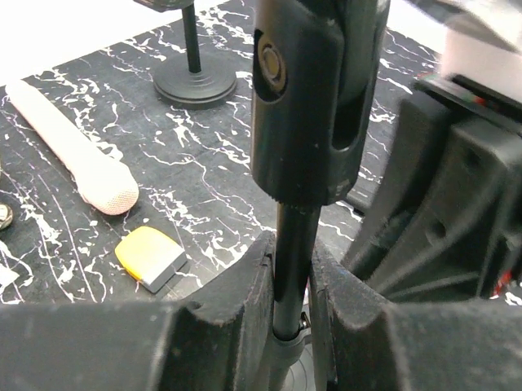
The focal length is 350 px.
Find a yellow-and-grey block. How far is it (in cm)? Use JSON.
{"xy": [151, 256], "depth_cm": 30.8}
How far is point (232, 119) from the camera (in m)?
0.455
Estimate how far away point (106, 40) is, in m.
0.523
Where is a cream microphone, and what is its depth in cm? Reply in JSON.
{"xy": [108, 185], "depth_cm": 32.5}
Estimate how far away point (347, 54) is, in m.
0.064
